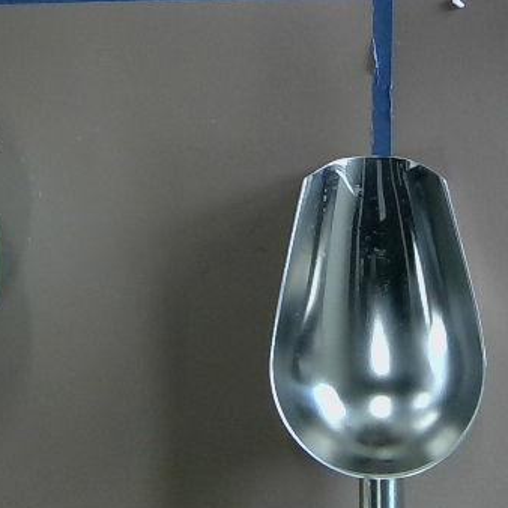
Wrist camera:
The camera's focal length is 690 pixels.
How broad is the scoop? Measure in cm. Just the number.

9.6

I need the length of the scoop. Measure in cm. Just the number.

14.9

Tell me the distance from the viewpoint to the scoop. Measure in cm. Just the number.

33.2

